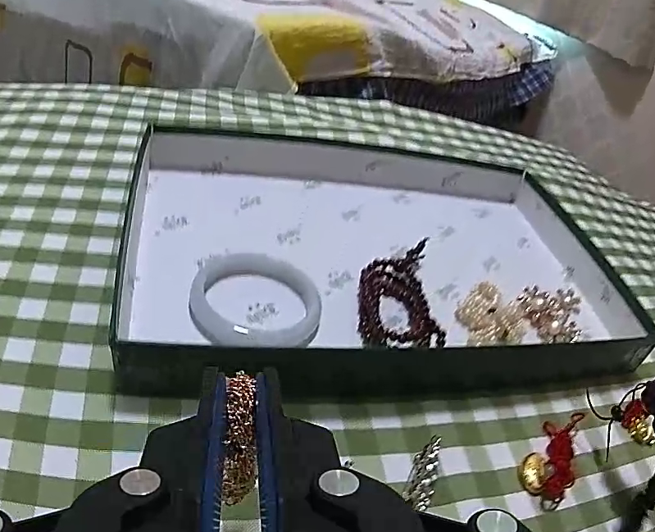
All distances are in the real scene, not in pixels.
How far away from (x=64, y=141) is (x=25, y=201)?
0.305 feet

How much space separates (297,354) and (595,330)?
0.243 m

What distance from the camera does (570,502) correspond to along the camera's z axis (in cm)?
21.4

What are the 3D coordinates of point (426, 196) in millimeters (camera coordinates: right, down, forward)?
(84, -58, 419)

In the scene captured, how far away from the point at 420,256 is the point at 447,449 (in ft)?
0.437

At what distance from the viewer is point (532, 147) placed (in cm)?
68.1

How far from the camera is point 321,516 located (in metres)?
0.073

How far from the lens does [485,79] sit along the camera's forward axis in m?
1.176

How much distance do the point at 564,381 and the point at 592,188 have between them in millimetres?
367

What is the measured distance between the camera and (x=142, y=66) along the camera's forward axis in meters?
0.671

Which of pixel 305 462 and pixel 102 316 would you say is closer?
pixel 305 462

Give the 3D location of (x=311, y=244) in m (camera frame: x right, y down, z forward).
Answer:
(-0.010, -0.014, 0.326)

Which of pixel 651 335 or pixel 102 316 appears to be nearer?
pixel 102 316

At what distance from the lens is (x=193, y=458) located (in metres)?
0.083

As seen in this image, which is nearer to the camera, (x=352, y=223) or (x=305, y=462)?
(x=305, y=462)

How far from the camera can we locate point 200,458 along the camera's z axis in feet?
0.274

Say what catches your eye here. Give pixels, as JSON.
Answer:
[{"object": "gold chain", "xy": [238, 443]}]

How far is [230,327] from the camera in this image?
24.5 centimetres
